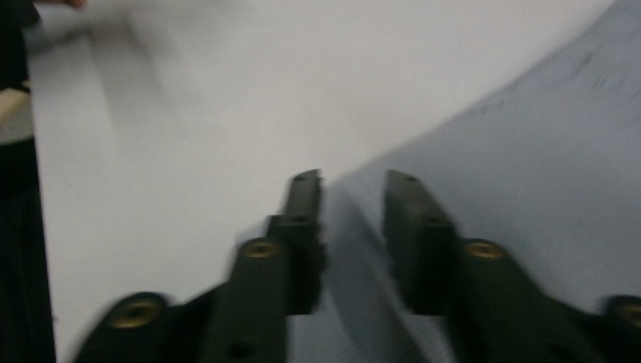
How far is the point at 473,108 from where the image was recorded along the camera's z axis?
0.612 feet

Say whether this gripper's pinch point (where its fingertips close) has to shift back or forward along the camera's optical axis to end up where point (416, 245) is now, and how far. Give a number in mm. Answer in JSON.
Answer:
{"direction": "back", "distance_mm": 36}

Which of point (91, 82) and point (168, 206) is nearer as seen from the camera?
point (168, 206)

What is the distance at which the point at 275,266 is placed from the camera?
0.066m

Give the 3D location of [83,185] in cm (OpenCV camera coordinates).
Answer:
(-14.7, 0.3, 20.3)

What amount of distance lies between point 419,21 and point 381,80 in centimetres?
6.5

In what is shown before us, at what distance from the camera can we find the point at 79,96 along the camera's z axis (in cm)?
25.2

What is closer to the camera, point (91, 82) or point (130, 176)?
point (130, 176)

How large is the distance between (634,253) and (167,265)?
20.3 cm

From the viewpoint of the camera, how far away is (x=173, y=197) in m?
0.187

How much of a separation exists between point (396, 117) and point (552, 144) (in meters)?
0.079

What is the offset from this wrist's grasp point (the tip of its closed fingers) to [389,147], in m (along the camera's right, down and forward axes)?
(0.029, -0.025, 0.070)

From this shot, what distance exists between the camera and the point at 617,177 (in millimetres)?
141

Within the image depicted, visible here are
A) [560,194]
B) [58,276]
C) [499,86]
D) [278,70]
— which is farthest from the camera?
[278,70]

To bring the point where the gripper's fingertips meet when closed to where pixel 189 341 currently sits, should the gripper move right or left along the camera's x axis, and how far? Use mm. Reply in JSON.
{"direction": "left", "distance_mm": 34}

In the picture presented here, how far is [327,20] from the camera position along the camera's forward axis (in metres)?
0.255

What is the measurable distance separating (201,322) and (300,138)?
0.142 metres

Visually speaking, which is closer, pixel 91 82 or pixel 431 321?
pixel 431 321

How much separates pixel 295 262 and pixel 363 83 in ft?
0.523

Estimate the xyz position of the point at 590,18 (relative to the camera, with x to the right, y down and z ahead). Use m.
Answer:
(0.173, -0.104, 0.209)

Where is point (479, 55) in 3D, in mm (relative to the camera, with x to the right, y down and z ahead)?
(102, -80, 209)

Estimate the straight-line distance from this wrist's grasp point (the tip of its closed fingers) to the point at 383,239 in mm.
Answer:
41

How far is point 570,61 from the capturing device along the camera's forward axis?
0.635 feet

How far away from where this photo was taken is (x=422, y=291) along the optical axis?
3.13 inches

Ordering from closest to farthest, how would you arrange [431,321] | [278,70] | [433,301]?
1. [433,301]
2. [431,321]
3. [278,70]

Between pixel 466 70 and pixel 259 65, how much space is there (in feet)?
0.460

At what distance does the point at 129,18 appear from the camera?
30.3 centimetres
